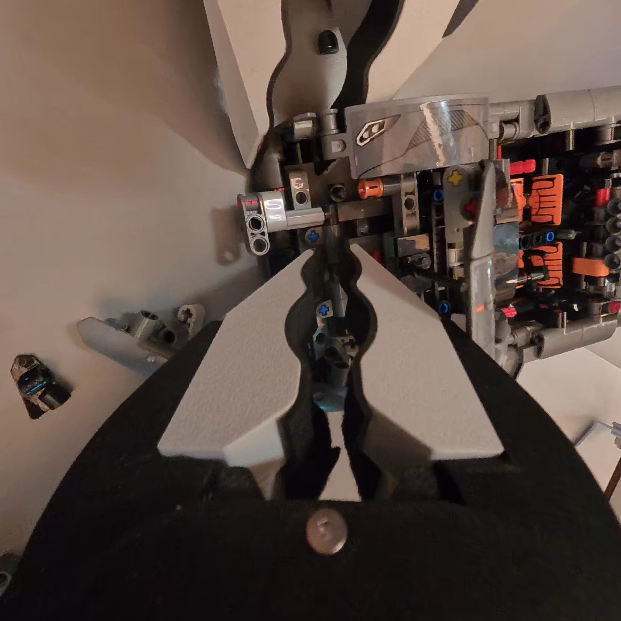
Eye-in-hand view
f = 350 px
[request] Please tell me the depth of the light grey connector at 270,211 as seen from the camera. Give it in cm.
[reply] The depth is 13.1 centimeters.
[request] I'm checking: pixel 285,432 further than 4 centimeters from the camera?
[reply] yes
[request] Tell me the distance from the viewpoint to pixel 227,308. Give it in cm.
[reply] It's roughly 15.6 centimeters from the lens.
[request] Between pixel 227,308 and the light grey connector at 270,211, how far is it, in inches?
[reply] The distance is about 1.9 inches.
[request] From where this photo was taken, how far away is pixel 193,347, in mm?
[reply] Estimated at 88 millimeters.
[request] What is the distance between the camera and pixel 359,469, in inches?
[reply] The camera is 7.8 inches from pixel 359,469.
